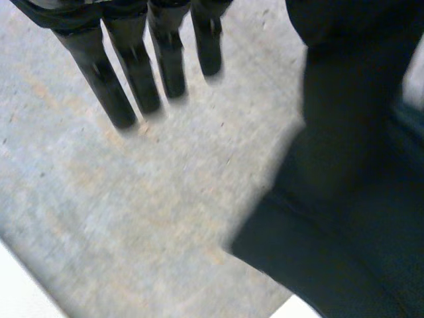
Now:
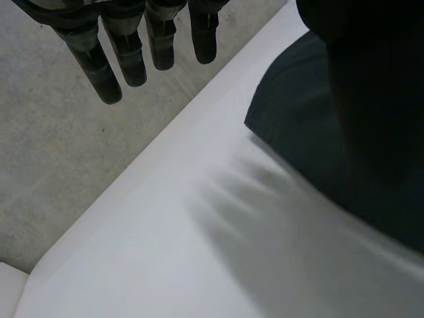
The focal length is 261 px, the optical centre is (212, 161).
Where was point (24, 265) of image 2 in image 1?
out of view
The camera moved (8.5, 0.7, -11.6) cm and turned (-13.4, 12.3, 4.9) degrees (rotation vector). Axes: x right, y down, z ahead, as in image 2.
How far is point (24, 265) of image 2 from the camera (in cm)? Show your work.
Same point in image 1: out of view, so can't triangulate
Estimated depth ≈ 57.2 cm
